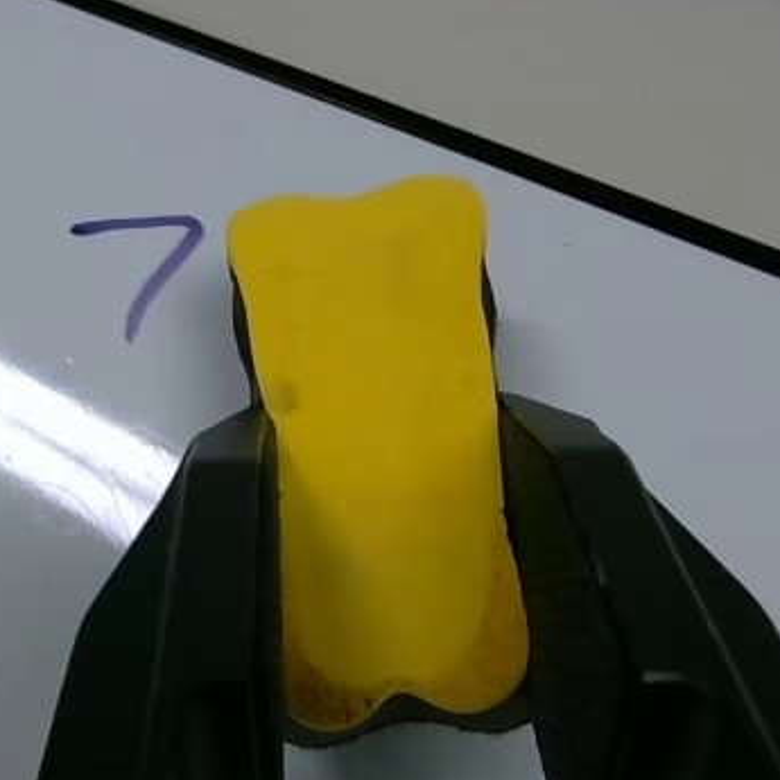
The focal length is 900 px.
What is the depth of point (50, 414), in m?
0.134
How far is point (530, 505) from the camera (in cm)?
8.7
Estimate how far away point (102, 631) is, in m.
0.067
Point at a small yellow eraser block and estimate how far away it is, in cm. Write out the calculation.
Location: (362, 286)
Edge pixels: (352, 199), (414, 693)
Size in pixels = √((414 - 352)² + (693 - 199)²) = 498 px
Real size ≈ 5.9 cm
Distance = focal length × real size / size in pixels = 900 × 5.9 / 498 = 10.7 cm
